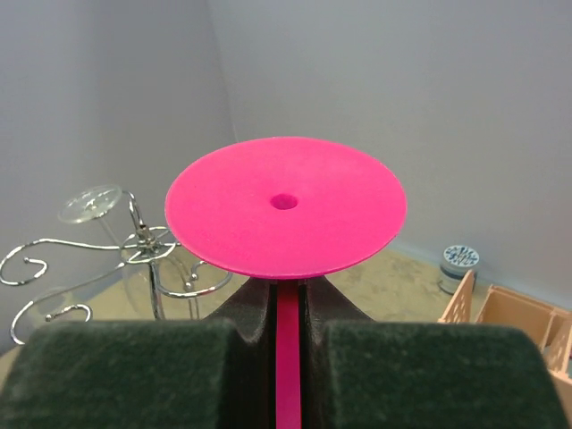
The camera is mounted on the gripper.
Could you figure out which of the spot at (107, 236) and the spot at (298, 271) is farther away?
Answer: The spot at (107, 236)
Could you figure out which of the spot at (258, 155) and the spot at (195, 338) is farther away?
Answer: The spot at (258, 155)
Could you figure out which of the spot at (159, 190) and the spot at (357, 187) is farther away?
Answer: The spot at (159, 190)
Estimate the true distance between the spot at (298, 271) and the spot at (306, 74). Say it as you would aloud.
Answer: Seven hundred twelve millimetres
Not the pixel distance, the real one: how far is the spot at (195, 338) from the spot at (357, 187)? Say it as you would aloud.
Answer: Eighty-nine millimetres
